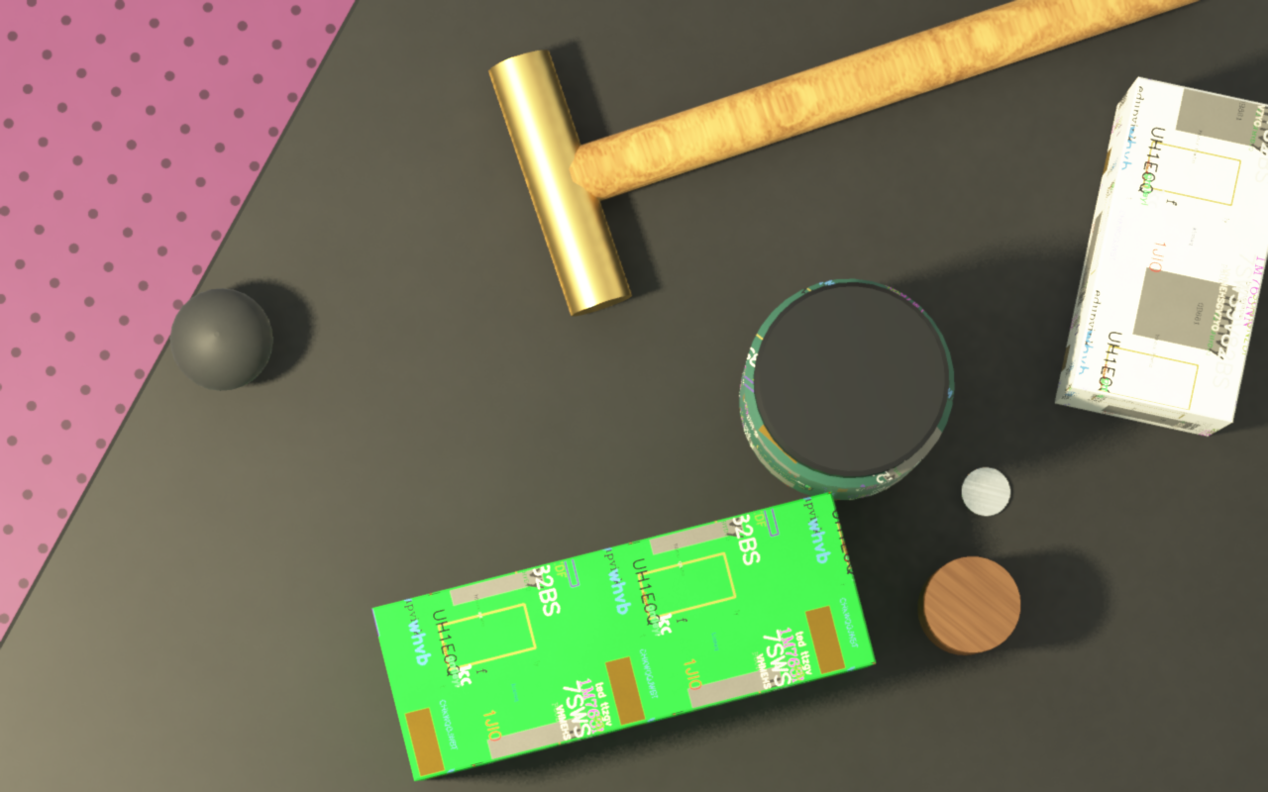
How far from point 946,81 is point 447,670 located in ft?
1.079

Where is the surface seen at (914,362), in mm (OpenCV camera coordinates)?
(112, -13, 1701)

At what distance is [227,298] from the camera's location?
177.4 centimetres

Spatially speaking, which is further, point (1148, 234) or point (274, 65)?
point (274, 65)

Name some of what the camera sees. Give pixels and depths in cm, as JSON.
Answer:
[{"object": "ball", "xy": [221, 339], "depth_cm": 176.5}, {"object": "coin", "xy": [986, 491], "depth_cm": 180.1}]

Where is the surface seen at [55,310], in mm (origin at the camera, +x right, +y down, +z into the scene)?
(-370, -55, 2728)

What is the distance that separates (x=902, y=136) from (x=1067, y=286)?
95 millimetres

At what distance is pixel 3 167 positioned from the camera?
2736mm

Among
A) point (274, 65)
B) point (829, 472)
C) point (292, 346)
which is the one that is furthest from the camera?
point (274, 65)

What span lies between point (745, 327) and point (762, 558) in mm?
124

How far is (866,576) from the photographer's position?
5.904 ft

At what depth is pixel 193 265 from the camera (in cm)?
273.1

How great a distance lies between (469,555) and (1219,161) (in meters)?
0.354

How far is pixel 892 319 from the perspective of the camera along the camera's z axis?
1.702 metres

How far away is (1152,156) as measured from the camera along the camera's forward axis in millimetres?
1738

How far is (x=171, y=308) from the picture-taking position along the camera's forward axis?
107.41 inches

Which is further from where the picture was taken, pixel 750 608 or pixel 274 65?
pixel 274 65

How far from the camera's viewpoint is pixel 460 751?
172.3cm
